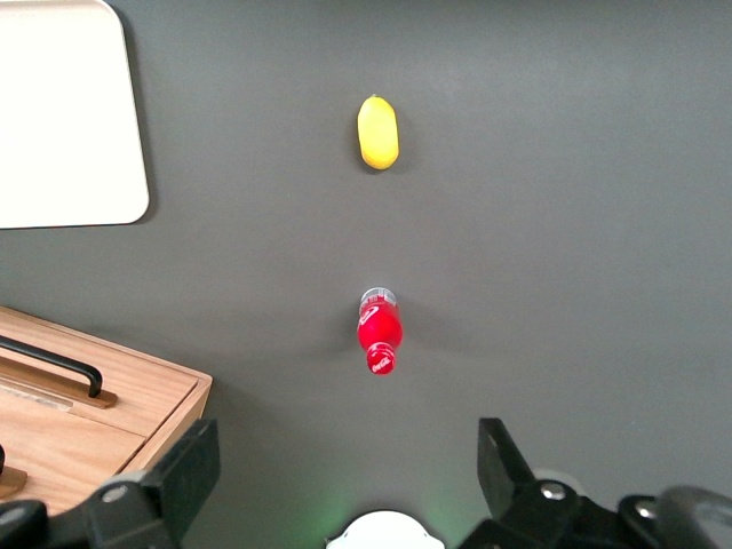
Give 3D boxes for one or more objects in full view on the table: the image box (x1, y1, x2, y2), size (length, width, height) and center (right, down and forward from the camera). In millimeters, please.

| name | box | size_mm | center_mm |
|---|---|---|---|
| red bottle | [357, 287, 403, 375] | [49, 47, 170] | [16, 54, 523] |

